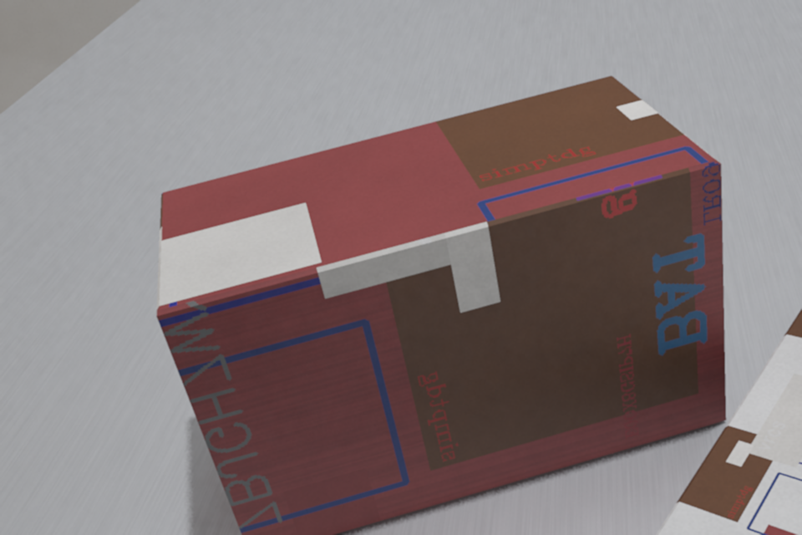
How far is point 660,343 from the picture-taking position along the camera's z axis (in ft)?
0.758

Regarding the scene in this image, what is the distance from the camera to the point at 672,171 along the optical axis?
0.209m

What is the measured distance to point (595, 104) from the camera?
247 mm

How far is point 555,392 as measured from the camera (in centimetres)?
23.2

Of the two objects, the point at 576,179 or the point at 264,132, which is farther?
the point at 264,132

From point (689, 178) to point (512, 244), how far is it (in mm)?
41

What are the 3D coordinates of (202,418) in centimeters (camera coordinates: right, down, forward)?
(-4.4, 3.4, 21.5)

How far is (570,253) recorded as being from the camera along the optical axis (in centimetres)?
21.4

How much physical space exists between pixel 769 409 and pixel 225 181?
0.143m

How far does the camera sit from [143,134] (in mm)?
509

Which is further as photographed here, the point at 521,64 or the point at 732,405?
the point at 521,64

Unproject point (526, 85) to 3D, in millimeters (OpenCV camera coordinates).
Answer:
(61, -88, 465)

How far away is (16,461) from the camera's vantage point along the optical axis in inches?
11.46

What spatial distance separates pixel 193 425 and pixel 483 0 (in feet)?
1.274

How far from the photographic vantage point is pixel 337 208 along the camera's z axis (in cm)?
22.5

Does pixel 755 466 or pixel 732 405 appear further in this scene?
pixel 732 405
